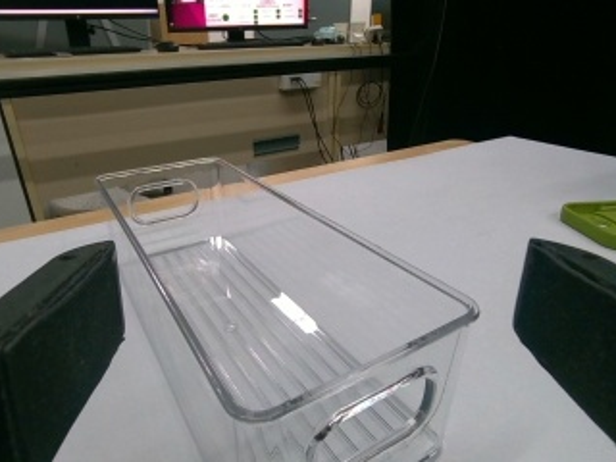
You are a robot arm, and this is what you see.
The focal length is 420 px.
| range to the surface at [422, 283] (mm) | 176 |
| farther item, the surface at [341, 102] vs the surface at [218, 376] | surface at [341, 102] |
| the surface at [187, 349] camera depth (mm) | 145 |
